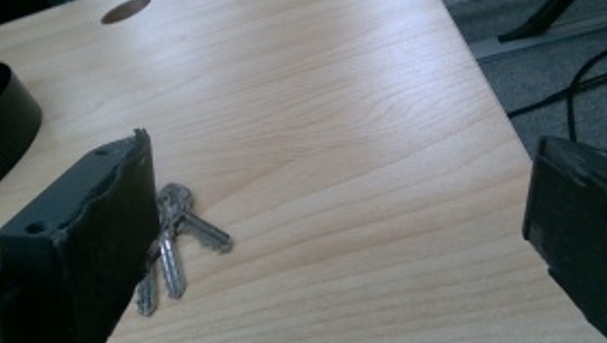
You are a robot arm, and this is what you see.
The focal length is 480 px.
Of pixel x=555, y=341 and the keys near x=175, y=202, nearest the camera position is pixel x=555, y=341.
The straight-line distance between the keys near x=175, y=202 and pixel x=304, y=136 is 6.2 centimeters.
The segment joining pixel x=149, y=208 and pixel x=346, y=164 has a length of 10.9 centimeters.
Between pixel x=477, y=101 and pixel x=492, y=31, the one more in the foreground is pixel x=477, y=101.
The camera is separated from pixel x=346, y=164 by 19.0 centimeters.
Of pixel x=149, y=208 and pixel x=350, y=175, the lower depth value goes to pixel x=149, y=208.
